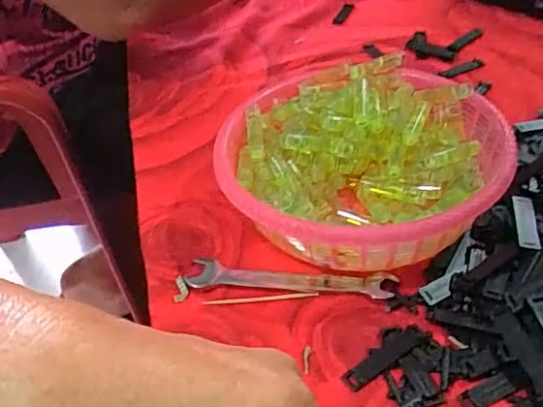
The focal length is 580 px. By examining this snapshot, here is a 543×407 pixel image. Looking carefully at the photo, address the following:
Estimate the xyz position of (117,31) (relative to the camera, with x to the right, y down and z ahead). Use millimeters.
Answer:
(-127, -142, 474)

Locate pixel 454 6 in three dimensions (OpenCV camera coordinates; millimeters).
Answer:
(186, -201, 587)

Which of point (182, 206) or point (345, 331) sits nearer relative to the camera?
point (345, 331)

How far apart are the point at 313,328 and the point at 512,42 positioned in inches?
14.27

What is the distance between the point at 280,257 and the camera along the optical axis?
33.7cm

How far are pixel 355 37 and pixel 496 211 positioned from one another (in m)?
0.270

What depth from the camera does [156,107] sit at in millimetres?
469

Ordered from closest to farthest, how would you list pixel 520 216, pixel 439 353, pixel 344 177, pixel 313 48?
pixel 439 353, pixel 520 216, pixel 344 177, pixel 313 48

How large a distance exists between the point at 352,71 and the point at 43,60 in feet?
1.232

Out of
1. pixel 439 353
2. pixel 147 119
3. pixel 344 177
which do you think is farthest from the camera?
pixel 147 119

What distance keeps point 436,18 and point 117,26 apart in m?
0.321

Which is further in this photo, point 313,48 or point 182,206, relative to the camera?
point 313,48

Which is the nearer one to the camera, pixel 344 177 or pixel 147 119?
pixel 344 177

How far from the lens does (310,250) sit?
0.316m

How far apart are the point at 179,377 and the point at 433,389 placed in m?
0.160

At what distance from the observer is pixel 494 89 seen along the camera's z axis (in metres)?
0.460

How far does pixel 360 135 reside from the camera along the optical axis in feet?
1.178

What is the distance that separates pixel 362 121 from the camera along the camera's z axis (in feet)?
1.182

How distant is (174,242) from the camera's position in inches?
13.84

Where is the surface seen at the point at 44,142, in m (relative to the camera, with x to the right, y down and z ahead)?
(-0.239, -0.064, 0.603)

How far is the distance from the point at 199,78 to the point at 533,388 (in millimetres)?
353

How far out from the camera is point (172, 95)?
0.480m

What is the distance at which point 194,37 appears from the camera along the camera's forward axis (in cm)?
56.2
